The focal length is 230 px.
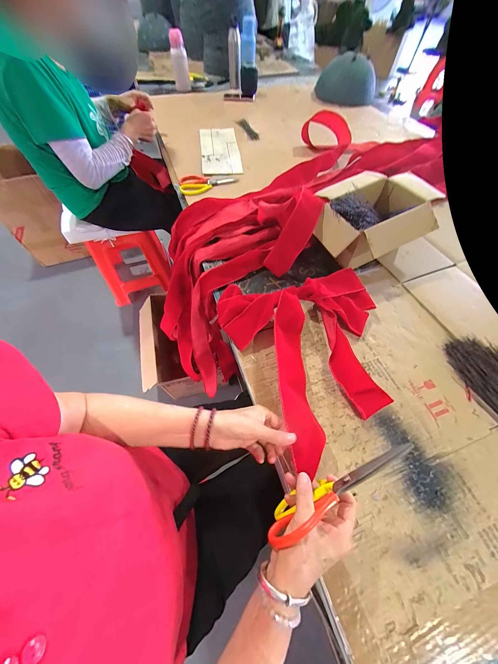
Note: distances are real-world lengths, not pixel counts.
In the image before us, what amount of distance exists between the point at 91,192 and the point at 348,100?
54.65 inches

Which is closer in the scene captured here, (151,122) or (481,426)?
(481,426)

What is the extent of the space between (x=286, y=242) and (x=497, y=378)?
487 millimetres

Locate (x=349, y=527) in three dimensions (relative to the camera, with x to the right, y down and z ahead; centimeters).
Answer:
(11.8, 22.9, 26.7)

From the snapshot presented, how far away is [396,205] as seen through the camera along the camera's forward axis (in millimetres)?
577

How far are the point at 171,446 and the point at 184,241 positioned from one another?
0.56 metres

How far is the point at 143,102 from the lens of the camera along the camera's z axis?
93.6 centimetres

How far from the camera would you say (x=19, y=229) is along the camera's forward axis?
4.328 feet

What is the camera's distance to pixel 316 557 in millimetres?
244

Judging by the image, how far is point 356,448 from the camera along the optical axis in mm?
384

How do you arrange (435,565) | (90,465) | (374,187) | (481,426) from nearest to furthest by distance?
(90,465), (435,565), (481,426), (374,187)

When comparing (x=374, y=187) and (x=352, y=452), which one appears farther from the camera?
(x=374, y=187)

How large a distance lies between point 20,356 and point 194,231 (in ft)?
1.67

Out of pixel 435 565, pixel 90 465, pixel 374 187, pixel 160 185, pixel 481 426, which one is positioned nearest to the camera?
pixel 90 465

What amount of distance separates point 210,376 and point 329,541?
1.865 feet

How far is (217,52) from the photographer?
1.41 metres

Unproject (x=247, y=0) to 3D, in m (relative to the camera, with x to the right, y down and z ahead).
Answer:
(-0.008, -1.764, 1.208)

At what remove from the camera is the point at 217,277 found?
543mm

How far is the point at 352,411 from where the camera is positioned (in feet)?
1.35

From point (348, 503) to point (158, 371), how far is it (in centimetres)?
110.2

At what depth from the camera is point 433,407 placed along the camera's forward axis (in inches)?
16.32

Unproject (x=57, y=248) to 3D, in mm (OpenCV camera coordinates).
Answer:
(-1257, -546, 1488)

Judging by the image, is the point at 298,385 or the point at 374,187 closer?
the point at 298,385
